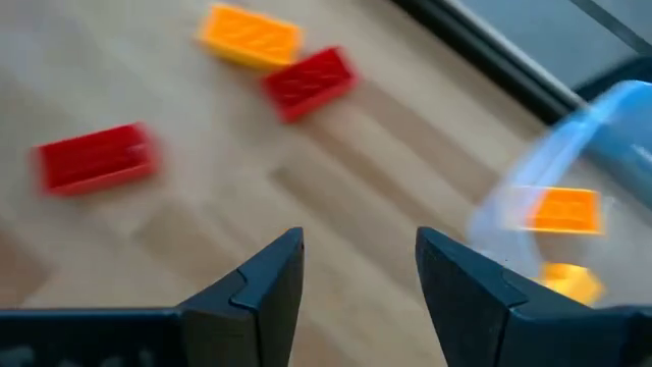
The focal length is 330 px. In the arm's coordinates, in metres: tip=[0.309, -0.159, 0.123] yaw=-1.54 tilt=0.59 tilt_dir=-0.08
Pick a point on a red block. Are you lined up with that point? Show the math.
Red block: at (302, 87)
Spot straight below the gripper: (332, 251)
Gap right in the image ≈ -0.024 m
Gap up in the image ≈ 0.116 m
Image right, in the arm's axes = (cos(yaw), sin(yaw)) = (cos(-1.54), sin(-1.54)) = (0.031, -1.000)
Image up, in the arm's axes = (-sin(yaw), cos(yaw)) = (1.000, 0.031)
Move = gap right × image right + gap up × image up = -0.024 × (0.031, -1.000) + 0.116 × (1.000, 0.031) = (0.115, 0.028) m
Goal = tip + move = (0.309, -0.159) + (0.115, 0.028) = (0.424, -0.131) m
Length of the move = √(0.115² + 0.028²) = 0.118 m
Lined up (within 0.02 m)? 0.118 ≥ 0.02, so no
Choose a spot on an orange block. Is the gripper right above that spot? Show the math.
Orange block: at (566, 212)
Spot straight below the gripper: (332, 251)
Gap right in the image ≈ 0.171 m
Gap up in the image ≈ 0.028 m
Image right, in the arm's axes = (cos(yaw), sin(yaw)) = (cos(-1.54), sin(-1.54)) = (0.031, -1.000)
Image up, in the arm's axes = (-sin(yaw), cos(yaw)) = (1.000, 0.031)
Move = gap right × image right + gap up × image up = 0.171 × (0.031, -1.000) + 0.028 × (1.000, 0.031) = (0.033, -0.170) m
Goal = tip + move = (0.309, -0.159) + (0.033, -0.170) = (0.342, -0.329) m
Length of the move = √(0.033² + (-0.170)²) = 0.173 m
Lined up (within 0.02 m)? 0.173 ≥ 0.02, so no
